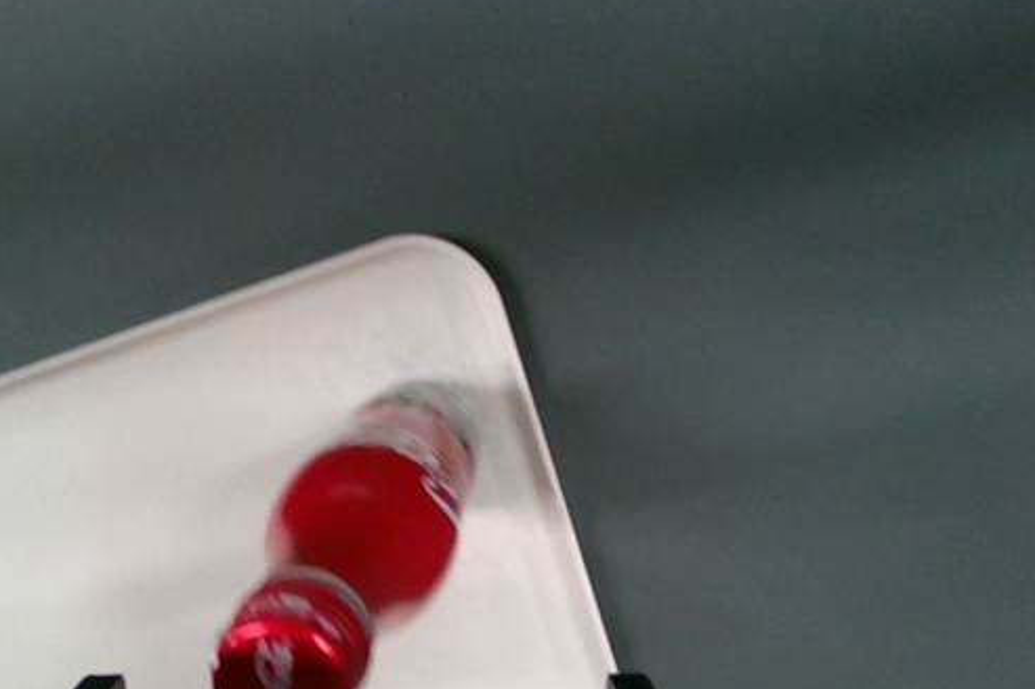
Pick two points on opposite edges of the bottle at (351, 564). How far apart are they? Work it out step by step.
True size ≈ 4.8 cm
Edge pixels: (275, 508), (410, 608)
Size in the image = √((410 - 275)² + (608 - 508)²) = 168 px
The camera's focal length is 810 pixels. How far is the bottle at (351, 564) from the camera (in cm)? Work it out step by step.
Distance = focal length × true size / size in the image = 810 × 4.8 / 168 = 23.1 cm
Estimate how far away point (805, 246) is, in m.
0.295
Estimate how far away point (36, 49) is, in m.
0.309
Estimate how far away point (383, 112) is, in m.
0.301
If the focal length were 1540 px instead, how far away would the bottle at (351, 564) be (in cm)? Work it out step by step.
Distance = focal length × true size / size in the image = 1540 × 4.8 / 168 = 44.0 cm
